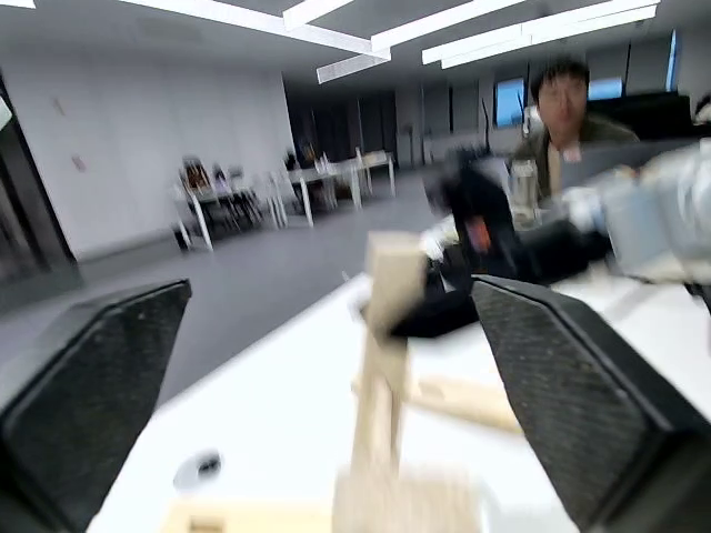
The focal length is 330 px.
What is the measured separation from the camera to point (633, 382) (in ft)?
0.15

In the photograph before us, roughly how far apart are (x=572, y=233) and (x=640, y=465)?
8.74 inches

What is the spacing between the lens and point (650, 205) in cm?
21.3

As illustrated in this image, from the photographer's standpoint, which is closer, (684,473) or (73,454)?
(684,473)

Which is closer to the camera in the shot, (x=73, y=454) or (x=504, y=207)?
(x=73, y=454)

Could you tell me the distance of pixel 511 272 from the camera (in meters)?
0.21

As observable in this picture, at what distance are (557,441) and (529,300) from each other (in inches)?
1.05

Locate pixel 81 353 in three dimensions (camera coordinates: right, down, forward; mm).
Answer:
(-48, 13, 61)

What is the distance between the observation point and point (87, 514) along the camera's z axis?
61mm

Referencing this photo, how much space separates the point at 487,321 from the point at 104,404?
8.9 centimetres

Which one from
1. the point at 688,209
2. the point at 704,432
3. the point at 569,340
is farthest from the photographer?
the point at 688,209

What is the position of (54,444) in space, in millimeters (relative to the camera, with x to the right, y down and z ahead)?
(-50, 28, 56)

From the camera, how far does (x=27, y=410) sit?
5.2cm

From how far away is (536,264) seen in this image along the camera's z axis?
0.699ft

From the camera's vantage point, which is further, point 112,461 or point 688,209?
point 688,209

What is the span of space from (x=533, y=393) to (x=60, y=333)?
0.301ft

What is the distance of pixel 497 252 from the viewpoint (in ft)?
0.72

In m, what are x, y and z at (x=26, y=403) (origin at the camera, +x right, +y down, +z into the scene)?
(-0.051, 0.019, 0.052)

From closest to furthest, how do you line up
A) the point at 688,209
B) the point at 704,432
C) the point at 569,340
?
the point at 704,432
the point at 569,340
the point at 688,209

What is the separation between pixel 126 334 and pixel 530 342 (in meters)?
0.08

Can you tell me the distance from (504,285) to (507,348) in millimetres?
15

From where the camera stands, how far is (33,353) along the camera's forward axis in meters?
0.06

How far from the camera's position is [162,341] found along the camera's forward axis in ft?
0.27
